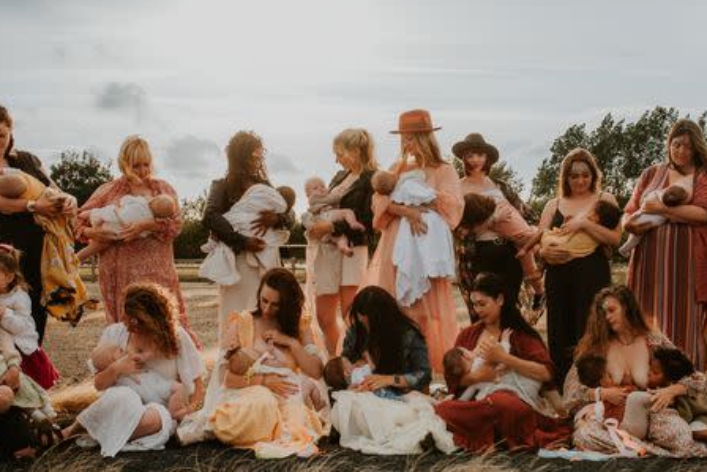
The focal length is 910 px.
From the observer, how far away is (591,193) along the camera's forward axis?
20.7ft

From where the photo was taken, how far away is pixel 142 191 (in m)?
6.42

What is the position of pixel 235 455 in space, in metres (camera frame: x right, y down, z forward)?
(-0.65, 1.21, 5.02)

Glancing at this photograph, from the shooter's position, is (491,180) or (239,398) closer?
(239,398)

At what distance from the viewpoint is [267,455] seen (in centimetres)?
492

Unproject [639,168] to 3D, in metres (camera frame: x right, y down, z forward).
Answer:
(18.68, -4.43, 59.13)

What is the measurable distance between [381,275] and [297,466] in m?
2.09

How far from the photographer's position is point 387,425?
5.21 m

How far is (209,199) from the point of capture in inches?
256

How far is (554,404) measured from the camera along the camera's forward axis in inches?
216

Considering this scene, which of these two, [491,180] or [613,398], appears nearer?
[613,398]

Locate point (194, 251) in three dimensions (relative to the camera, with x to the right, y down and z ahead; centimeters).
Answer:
(-761, 77, 4422)

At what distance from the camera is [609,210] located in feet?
20.2

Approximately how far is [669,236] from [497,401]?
1.80 m

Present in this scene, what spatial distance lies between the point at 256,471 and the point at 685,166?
3.51m

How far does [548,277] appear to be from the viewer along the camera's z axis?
6276mm

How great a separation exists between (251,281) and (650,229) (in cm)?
279

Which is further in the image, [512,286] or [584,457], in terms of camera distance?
[512,286]

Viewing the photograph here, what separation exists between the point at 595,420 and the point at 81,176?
6846cm

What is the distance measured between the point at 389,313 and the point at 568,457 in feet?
4.77

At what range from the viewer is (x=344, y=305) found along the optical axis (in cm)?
692
